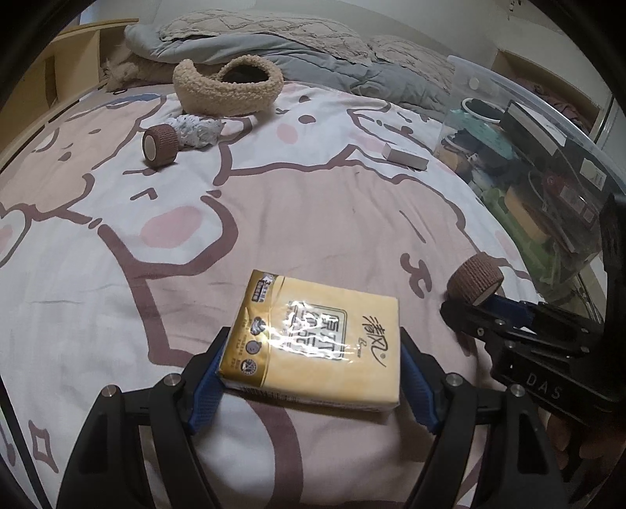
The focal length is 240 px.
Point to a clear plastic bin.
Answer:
(528,157)

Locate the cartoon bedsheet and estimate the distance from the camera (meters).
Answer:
(274, 204), 0.179 meters

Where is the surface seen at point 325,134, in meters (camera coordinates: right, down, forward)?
(0.019, -0.173, 0.276)

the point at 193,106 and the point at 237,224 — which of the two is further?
the point at 193,106

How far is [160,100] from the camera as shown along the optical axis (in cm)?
27.7

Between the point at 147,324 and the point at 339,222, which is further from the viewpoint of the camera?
the point at 339,222

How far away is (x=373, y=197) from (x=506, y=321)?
156mm

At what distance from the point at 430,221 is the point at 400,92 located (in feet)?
2.13

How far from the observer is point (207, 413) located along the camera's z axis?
71 mm

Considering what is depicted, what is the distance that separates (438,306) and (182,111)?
0.43 metres

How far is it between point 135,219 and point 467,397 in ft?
0.73

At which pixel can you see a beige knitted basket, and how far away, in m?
(229, 88), 0.200 m

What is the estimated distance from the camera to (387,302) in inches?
4.25

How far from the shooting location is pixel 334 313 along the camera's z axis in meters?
0.10

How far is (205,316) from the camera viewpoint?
11.4 centimetres

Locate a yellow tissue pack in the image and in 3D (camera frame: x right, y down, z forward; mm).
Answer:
(313,337), at (1, 27, 94)

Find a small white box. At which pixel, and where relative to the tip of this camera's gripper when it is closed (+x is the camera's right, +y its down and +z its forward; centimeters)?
[405,156], offset (12.4, -18.2, 14.1)

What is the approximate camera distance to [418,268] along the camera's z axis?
0.16 m

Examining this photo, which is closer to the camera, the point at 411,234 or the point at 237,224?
the point at 237,224

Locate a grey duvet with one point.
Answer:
[294, 51]

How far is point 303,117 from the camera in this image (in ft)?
0.95

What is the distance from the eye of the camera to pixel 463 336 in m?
0.13

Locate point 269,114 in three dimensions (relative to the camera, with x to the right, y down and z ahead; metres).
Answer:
(-0.057, -0.217, 0.284)
